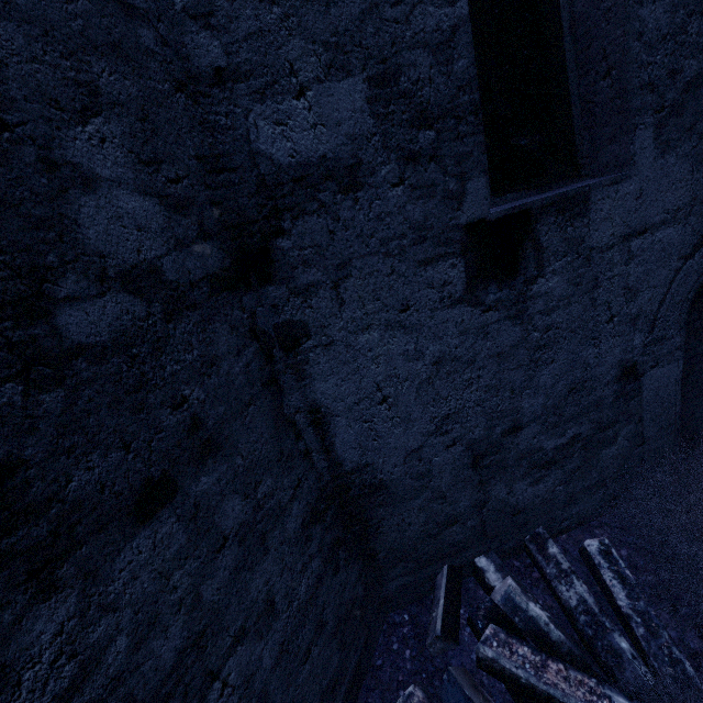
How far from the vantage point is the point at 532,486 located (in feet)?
9.37

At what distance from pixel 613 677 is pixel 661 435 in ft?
6.21

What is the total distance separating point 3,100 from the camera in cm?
107

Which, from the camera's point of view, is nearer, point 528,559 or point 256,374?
point 256,374

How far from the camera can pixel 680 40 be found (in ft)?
6.95

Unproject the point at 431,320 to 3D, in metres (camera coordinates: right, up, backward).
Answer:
(0.51, 0.20, -2.26)

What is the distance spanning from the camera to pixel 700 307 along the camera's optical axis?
8.96ft

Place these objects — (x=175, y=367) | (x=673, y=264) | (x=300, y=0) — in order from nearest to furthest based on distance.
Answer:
(x=175, y=367) < (x=300, y=0) < (x=673, y=264)

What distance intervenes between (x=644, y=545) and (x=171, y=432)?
3439 millimetres

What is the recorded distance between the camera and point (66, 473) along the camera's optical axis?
3.67ft

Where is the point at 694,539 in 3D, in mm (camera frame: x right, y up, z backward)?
(2527, -1387, -2588)

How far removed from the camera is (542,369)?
8.39 ft

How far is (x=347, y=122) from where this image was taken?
1843 mm

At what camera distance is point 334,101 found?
180cm

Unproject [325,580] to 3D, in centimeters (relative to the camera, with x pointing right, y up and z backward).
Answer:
(-17, -148, -227)

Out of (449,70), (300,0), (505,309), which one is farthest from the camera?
(505,309)

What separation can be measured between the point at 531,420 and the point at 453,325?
104 cm

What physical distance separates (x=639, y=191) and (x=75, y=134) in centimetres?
311

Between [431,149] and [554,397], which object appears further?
[554,397]

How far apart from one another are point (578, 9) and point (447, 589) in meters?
4.09

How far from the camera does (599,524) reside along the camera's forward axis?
3.10 m

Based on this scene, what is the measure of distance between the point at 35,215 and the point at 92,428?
709 mm

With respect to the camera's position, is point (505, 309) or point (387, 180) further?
point (505, 309)
